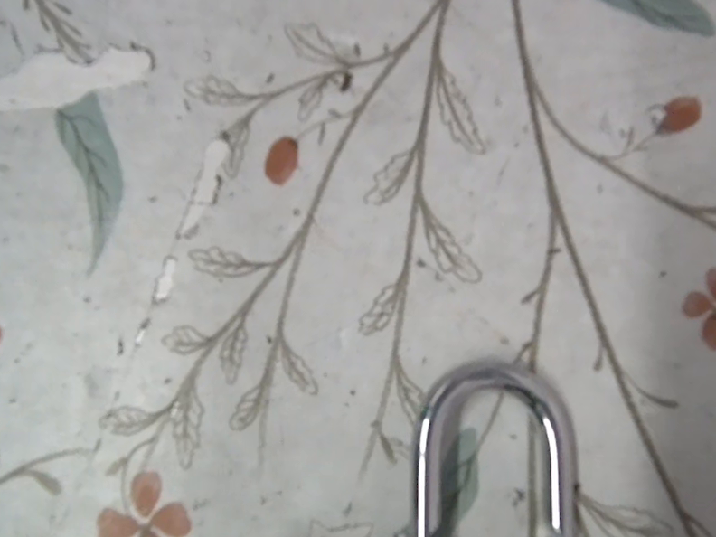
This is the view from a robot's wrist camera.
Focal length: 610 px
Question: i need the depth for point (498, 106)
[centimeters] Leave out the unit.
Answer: 11.0

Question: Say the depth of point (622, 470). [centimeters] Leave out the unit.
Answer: 9.8

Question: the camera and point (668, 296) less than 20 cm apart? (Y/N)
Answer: Y

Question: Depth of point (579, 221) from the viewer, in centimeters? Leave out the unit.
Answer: 10.6

